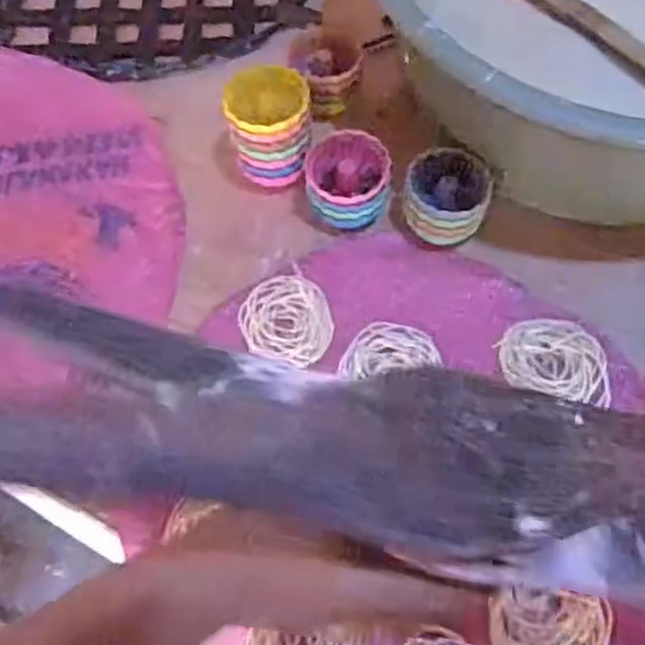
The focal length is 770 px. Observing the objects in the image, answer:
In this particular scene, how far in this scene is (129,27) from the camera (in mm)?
692

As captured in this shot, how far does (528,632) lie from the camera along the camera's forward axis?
1.554 feet

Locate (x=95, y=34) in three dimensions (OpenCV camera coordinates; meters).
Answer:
(-0.206, -0.265, 0.688)

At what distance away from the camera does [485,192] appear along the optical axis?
21.96 inches

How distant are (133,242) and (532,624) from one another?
380 mm

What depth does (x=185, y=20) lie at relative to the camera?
0.689 meters

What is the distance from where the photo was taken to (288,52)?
0.624 meters

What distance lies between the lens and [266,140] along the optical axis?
55.4cm

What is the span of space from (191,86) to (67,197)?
0.461 feet

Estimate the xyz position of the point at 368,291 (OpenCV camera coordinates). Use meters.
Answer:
(0.036, -0.027, 0.579)

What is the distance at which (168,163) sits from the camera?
62.6 centimetres

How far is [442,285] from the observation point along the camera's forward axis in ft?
1.904

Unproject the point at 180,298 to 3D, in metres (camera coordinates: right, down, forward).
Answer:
(-0.104, -0.022, 0.576)

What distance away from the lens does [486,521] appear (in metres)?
0.231

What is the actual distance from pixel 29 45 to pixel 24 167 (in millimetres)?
136
